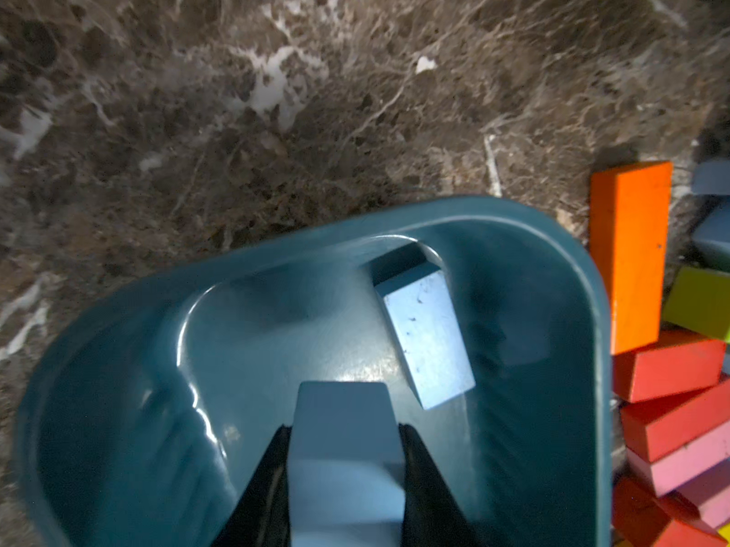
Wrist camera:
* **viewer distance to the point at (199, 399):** 0.142 m
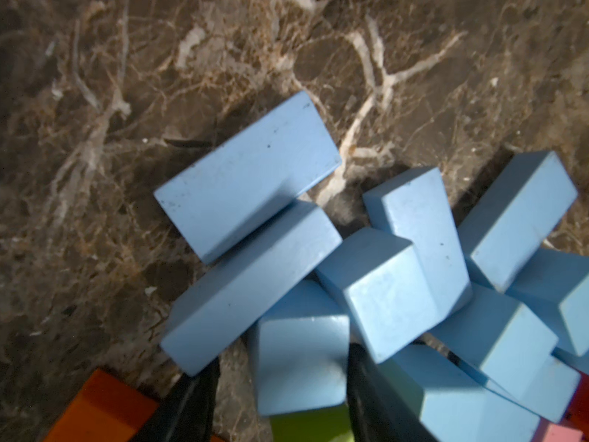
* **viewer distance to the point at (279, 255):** 0.076 m
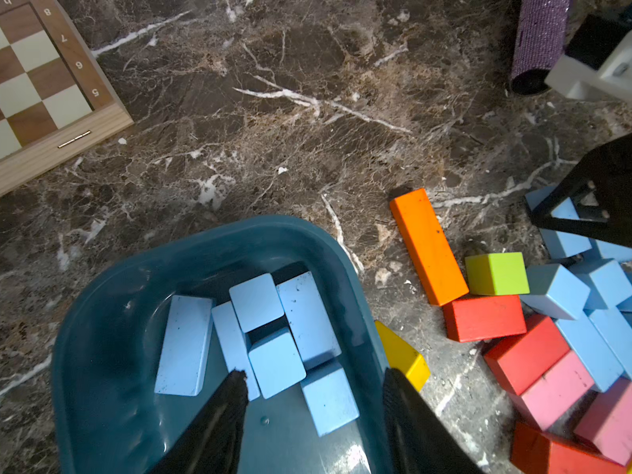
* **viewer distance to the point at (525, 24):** 0.266 m
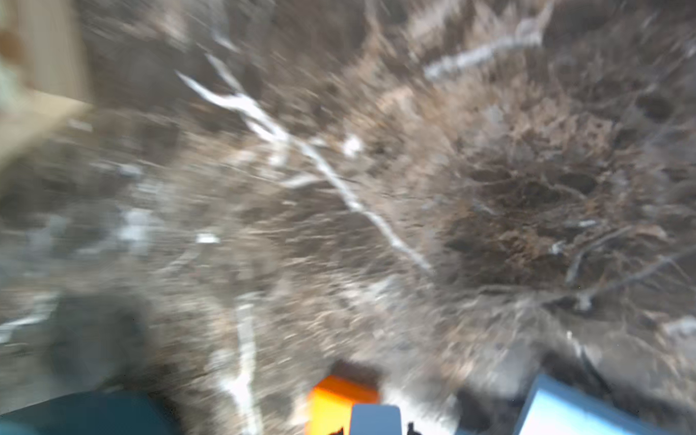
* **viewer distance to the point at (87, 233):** 0.255 m
